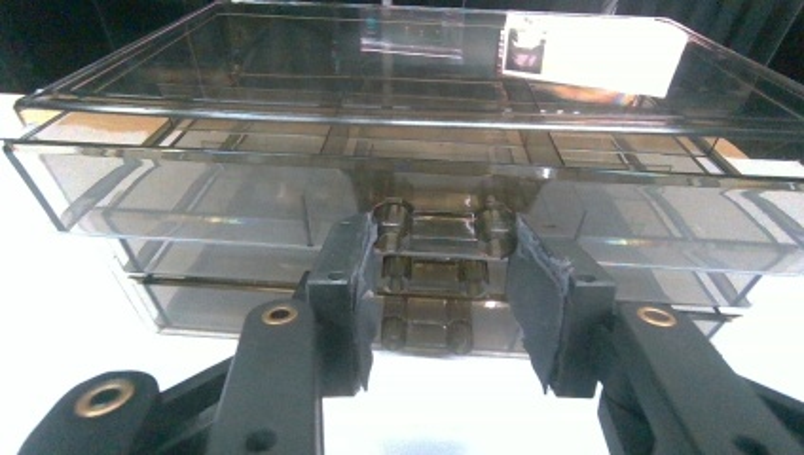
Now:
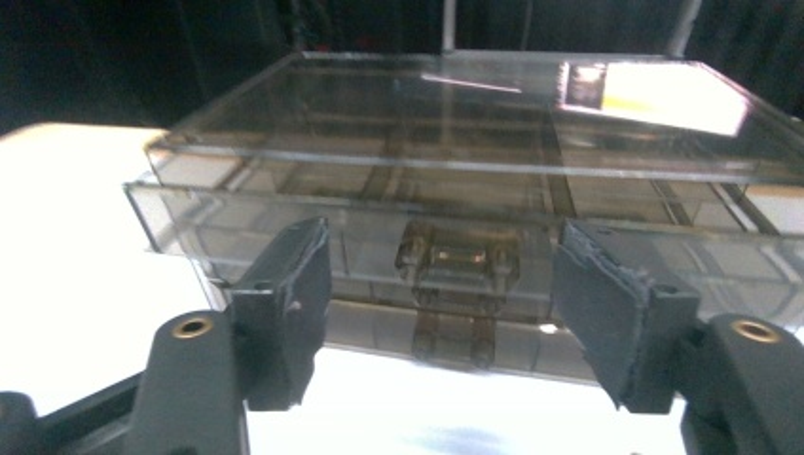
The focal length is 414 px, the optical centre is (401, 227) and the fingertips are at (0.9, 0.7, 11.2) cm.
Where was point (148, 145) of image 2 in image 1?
[23, 103]
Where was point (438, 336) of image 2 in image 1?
[410, 322]
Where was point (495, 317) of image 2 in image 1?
[473, 298]
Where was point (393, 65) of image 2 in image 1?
[330, 13]
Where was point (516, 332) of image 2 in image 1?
[494, 312]
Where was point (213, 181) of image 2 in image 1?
[140, 141]
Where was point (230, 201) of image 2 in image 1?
[163, 161]
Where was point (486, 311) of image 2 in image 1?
[461, 291]
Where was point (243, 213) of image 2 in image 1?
[179, 177]
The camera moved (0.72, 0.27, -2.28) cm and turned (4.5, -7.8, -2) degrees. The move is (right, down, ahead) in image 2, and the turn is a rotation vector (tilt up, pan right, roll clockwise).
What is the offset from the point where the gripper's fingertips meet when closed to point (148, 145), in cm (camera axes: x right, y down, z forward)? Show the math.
Same point in image 1: (23, 103)
Lens distortion: small
Corrected for the turn = (23, 103) rotated by (-4.5, 7.8, 2) degrees = (125, 138)
Parallax in x = 125 - 148 = -23 px
Pixels from centre = 125 - 401 = -276 px
Depth = (focal length · move right - pixels from centre · move ahead) / parallax = (414 · 0.72 - (-276) · (-2.28)) / (-23) = (298.08 - 629.28) / (-23) = -331.2 / (-23) = 14.4 cm
Right of the camera = (x - centre x) · depth / focal length = (148 - 401) · 14.4 / 414 = -8.8 cm
Down from the camera = (y - centre y) · depth / focal length = (145 - 227) · 14.4 / 414 = -2.9 cm
Offset = (right, down, depth) - fingertips = (-8.8, -2.9, 14.4) - (0.9, 0.7, 11.2) = (-9.7, -3.6, 3.2) cm
Between the fingers? no
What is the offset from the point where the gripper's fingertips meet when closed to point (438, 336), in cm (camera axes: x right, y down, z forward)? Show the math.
Same point in image 1: (410, 322)
Lens distortion: small
Corrected for the turn = (410, 322) rotated by (-4.5, 7.8, 2) degrees = (464, 360)
Parallax in x = 464 - 438 = 26 px
Pixels from centre = 464 - 401 = 63 px
Depth = (focal length · move right - pixels from centre · move ahead) / parallax = (414 · 0.72 - 63 · (-2.28)) / 26 = (298.08 - (-143.64)) / 26 = 441.72 / 26 = 17.0 cm
Right of the camera = (x - centre x) · depth / focal length = (438 - 401) · 17.0 / 414 = 1.5 cm
Down from the camera = (y - centre y) · depth / focal length = (336 - 227) · 17.0 / 414 = 4.5 cm
Offset = (right, down, depth) - fingertips = (1.5, 4.5, 17.0) - (0.9, 0.7, 11.2) = (0.6, 3.8, 5.8) cm
Between the fingers? no
